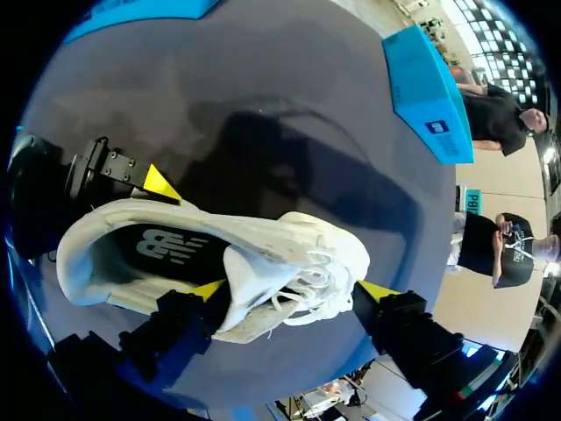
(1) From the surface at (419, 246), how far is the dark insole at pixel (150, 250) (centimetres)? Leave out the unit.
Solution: 54.2
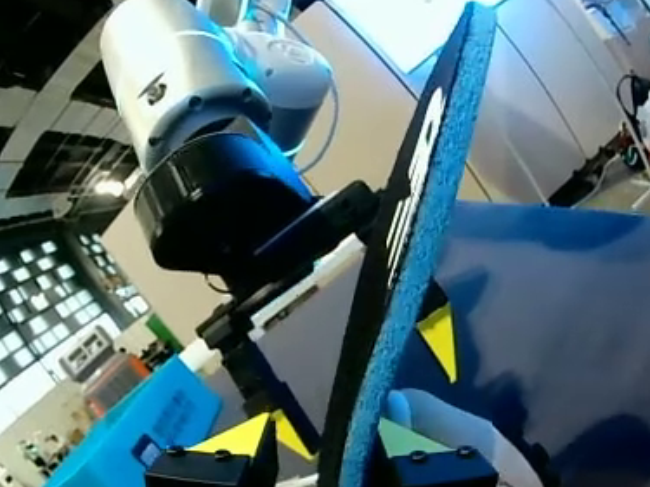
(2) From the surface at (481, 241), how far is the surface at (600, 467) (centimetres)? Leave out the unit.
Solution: 39.5
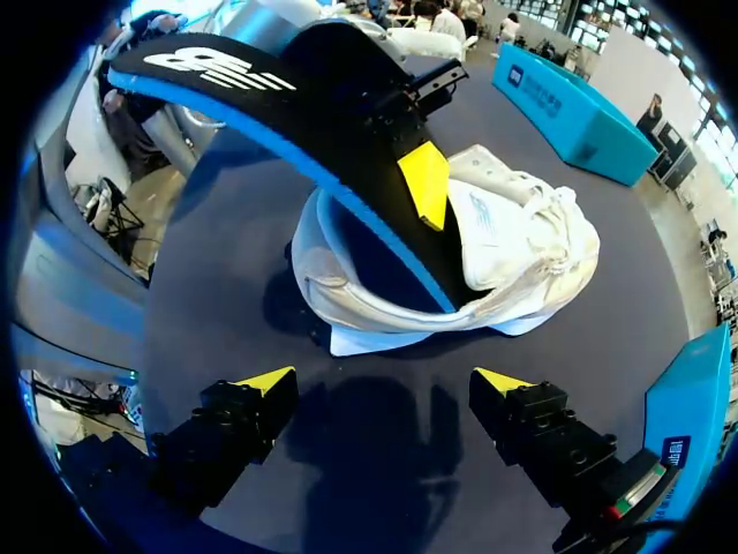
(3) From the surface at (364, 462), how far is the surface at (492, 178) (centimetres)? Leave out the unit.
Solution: 22.1
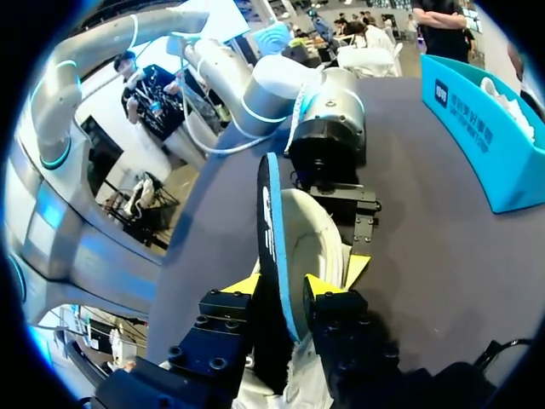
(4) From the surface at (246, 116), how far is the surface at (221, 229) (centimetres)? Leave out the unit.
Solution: 21.6
